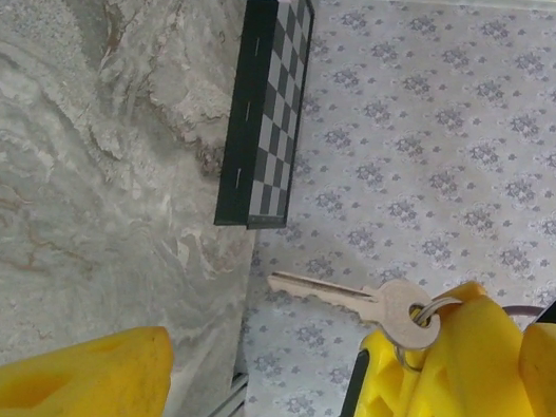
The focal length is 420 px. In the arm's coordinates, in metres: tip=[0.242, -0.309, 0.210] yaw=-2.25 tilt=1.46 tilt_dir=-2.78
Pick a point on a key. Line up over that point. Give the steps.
Key: at (386, 306)
Going straight down, the gripper lands at: (344, 347)
Gap right in the image ≈ 0.010 m
Gap up in the image ≈ 0.003 m
Image right, in the arm's axes = (cos(yaw), sin(yaw)) = (cos(-2.25), sin(-2.25)) = (-0.628, -0.778)
Image up, in the arm's axes = (-sin(yaw), cos(yaw)) = (0.778, -0.628)
Move = gap right × image right + gap up × image up = 0.010 × (-0.628, -0.778) + 0.003 × (0.778, -0.628) = (-0.004, -0.010) m
New position = tip + move = (0.242, -0.309) + (-0.004, -0.010) = (0.238, -0.319) m
Length of the move = √((-0.004)² + (-0.010)²) = 0.011 m
Lined up before the move (within 0.02 m)? 0.011 < 0.02, so yes
